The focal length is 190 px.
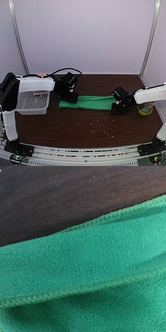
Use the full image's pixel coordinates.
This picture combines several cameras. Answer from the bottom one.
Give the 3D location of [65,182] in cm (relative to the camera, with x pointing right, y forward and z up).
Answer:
(-1.6, 15.9, 5.6)

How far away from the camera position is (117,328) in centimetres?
12.5

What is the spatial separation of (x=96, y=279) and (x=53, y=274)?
2.7 centimetres

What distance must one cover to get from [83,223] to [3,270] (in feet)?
0.228

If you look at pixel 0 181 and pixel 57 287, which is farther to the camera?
pixel 0 181

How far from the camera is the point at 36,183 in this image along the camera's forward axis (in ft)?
0.534

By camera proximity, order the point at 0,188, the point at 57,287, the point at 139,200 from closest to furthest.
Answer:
the point at 57,287
the point at 139,200
the point at 0,188

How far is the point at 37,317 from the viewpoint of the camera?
0.135 metres

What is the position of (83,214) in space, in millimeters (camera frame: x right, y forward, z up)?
(0, 153, 27)

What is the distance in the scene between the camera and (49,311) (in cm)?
13.6

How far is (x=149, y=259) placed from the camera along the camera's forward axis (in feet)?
0.414

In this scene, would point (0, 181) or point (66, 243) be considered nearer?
point (66, 243)

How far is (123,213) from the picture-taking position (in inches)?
5.71

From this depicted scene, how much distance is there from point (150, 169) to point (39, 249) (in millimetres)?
111

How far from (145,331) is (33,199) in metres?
0.136

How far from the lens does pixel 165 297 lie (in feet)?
0.416

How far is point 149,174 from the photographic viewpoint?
5.89 inches
